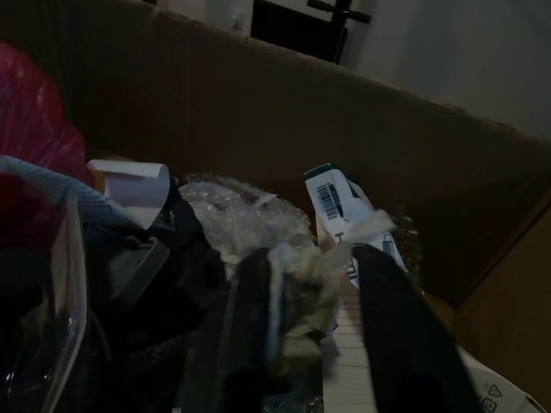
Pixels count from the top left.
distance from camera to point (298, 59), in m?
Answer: Depth: 0.251 m.
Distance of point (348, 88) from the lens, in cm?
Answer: 24.6 cm.
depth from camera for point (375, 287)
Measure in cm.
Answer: Point (375, 287) sits about 8.7 cm away.
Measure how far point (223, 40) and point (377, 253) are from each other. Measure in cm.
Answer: Somewhere around 22.4 cm.
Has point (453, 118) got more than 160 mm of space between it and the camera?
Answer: Yes
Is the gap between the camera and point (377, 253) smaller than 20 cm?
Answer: Yes
